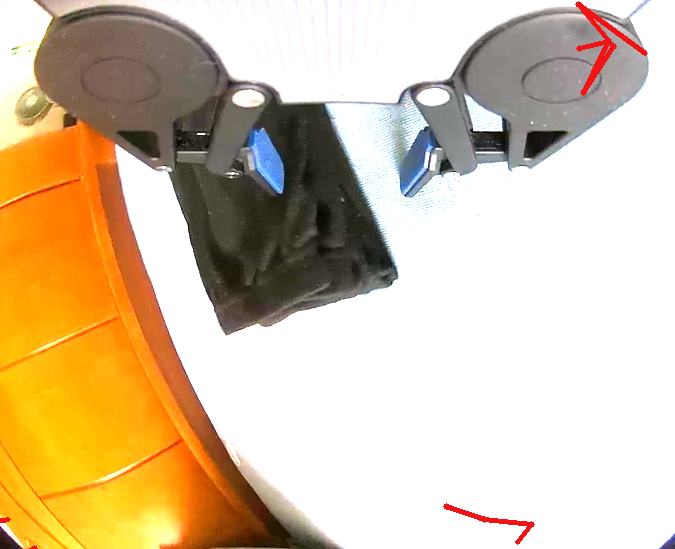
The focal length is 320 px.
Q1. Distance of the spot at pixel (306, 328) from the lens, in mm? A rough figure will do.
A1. 269

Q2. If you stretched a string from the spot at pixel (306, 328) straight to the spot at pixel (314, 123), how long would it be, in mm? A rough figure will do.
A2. 169

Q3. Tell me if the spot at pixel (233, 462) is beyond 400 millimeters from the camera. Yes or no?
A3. Yes

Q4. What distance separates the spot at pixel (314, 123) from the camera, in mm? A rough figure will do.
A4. 174

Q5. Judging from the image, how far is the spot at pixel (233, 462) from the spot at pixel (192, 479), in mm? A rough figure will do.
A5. 103

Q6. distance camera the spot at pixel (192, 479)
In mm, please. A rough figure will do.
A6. 487

